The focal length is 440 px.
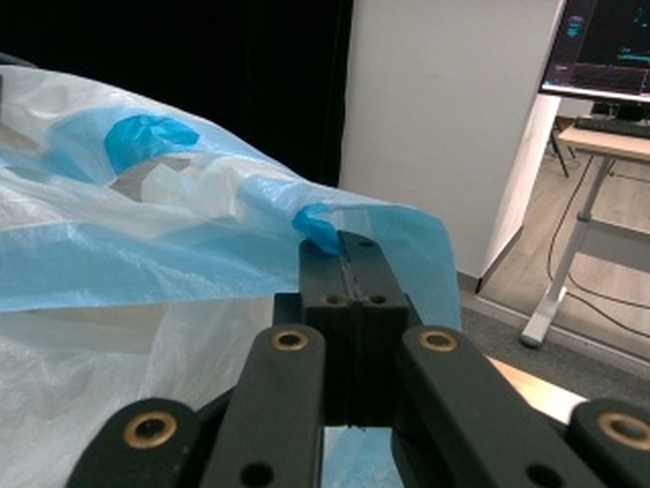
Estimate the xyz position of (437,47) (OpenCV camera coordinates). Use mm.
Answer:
(414, -726, 1658)

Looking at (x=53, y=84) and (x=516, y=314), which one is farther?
(x=516, y=314)

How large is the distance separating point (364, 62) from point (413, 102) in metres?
0.262

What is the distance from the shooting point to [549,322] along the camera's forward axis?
1.706 m

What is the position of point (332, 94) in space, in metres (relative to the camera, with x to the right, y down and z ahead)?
(0.024, -0.549, 1.627)

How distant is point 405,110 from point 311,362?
1.848 meters

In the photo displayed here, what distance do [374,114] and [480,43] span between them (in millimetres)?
470

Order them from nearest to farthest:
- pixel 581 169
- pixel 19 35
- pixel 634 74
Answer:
pixel 19 35 < pixel 634 74 < pixel 581 169

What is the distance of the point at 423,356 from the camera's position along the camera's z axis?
2.73 inches

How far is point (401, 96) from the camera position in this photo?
1.788 metres

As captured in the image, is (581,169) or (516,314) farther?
(581,169)

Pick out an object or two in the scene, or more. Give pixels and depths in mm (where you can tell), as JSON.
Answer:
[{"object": "monitor", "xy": [646, 45], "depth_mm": 1444}, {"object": "bag", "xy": [120, 232]}]

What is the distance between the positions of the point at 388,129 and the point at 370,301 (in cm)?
186.1

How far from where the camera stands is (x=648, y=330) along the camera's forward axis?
70.21 inches

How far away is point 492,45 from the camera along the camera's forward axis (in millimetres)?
1575

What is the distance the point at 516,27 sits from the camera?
4.997ft

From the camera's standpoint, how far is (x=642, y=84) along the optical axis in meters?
1.481

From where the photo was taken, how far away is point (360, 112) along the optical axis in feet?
6.204
